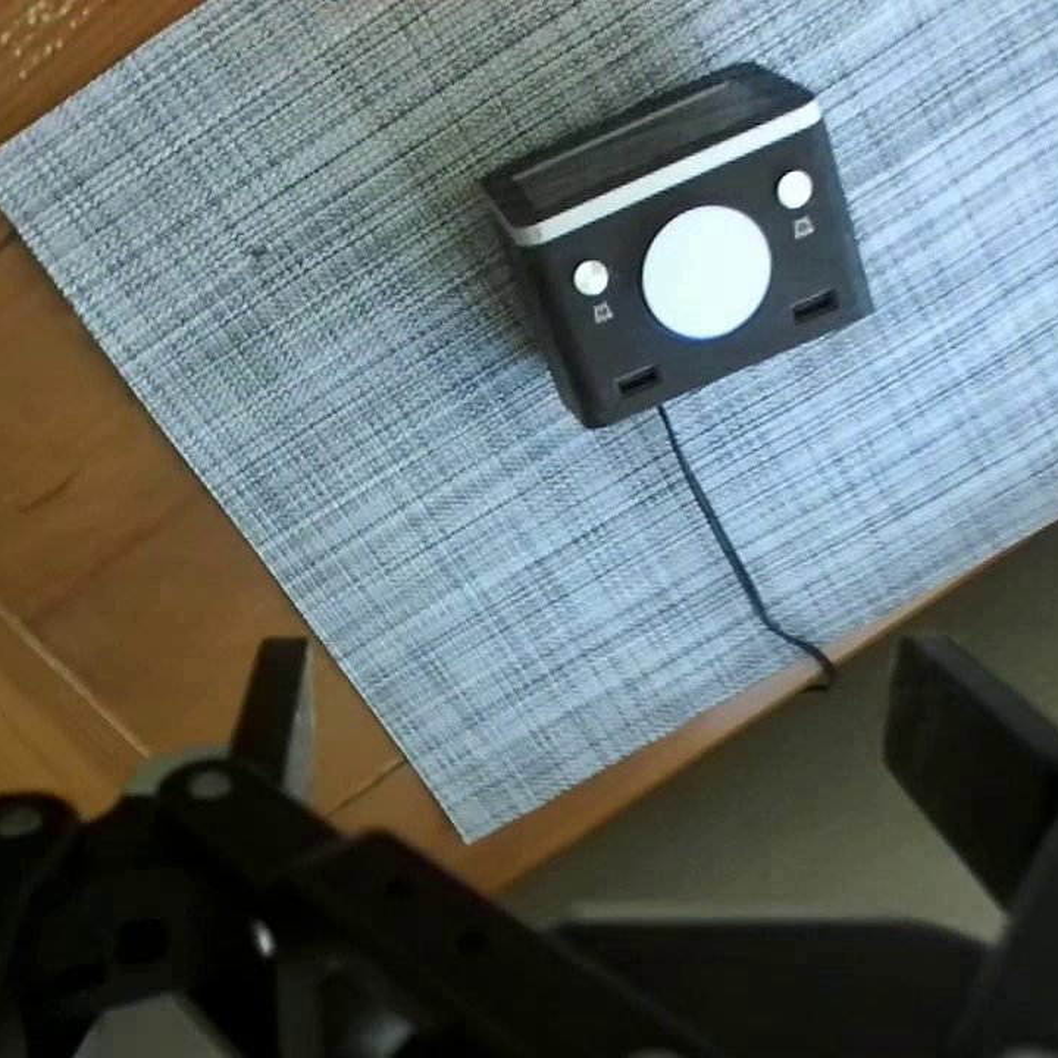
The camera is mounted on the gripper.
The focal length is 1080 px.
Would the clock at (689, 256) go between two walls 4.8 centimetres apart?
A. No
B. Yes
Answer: A.
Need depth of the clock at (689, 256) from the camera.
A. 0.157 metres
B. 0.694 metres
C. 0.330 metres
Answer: C.
